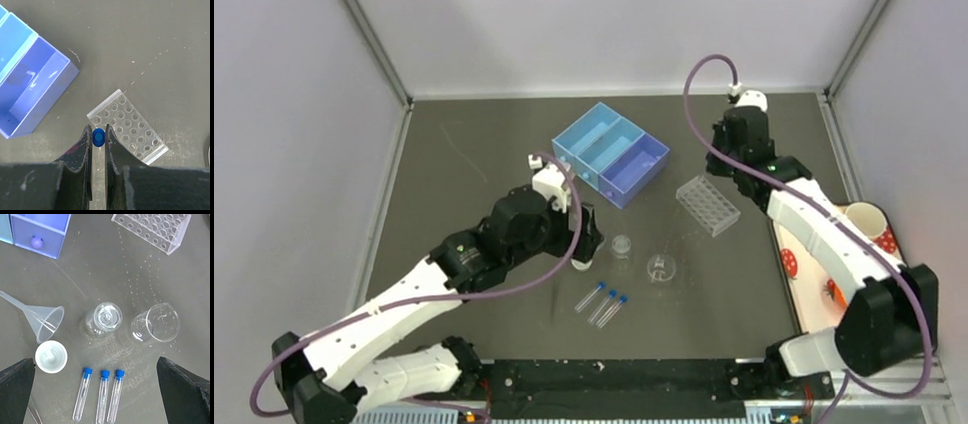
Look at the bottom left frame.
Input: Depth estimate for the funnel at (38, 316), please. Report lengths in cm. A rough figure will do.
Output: About 30 cm.
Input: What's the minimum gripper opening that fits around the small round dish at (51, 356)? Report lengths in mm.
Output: About 45 mm.
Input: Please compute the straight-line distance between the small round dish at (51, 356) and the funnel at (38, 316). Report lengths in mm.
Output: About 60 mm.
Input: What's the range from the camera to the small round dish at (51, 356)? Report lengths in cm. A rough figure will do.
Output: About 31 cm.
